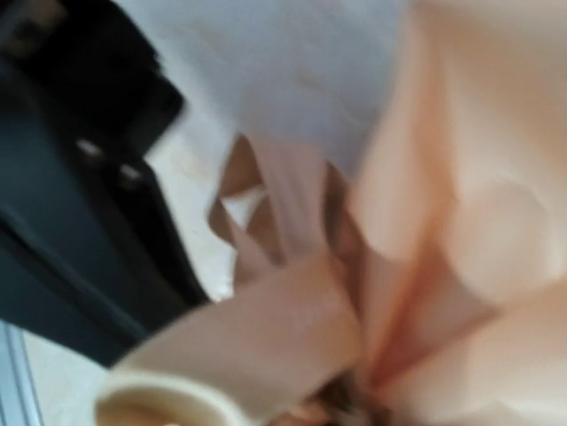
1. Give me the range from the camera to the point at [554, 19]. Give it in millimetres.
99 millimetres.
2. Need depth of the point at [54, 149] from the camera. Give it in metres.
0.078 metres.
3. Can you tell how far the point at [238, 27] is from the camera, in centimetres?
25.3 centimetres.
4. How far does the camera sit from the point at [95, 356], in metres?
0.082 metres.
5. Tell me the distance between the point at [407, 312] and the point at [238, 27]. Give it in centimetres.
19.9 centimetres.
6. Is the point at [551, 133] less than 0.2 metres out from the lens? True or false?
True.
